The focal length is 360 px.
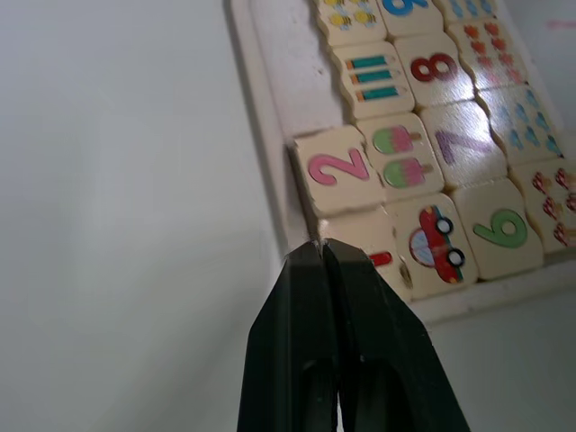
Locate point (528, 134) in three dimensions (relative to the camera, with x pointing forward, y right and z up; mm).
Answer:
(148, 101, 34)

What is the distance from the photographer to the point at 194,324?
11.8 centimetres

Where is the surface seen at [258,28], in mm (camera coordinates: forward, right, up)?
(153, -13, 81)

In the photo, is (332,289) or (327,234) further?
(327,234)

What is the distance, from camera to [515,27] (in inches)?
6.53

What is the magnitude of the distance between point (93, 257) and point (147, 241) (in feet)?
0.06

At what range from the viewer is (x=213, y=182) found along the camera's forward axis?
0.13 metres

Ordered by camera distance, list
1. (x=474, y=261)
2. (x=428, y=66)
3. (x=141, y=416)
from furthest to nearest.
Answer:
(x=428, y=66), (x=474, y=261), (x=141, y=416)

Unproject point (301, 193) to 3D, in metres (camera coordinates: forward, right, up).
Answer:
(0.133, 0.005, 0.008)

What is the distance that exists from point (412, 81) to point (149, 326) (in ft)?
0.46

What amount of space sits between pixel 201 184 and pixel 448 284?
97 millimetres

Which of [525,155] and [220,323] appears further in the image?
[525,155]

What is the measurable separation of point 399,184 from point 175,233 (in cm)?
8.5

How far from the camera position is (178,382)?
11.3cm

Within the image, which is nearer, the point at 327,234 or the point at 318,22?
the point at 327,234

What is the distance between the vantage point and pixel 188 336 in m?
0.12

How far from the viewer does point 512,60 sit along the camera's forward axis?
0.16 meters

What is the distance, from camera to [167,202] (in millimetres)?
129

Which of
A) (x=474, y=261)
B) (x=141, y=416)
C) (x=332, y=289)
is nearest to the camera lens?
(x=332, y=289)

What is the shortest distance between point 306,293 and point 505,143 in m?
0.12

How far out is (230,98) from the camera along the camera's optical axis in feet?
0.47

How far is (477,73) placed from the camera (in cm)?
15.3

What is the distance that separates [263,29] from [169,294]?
0.12 m
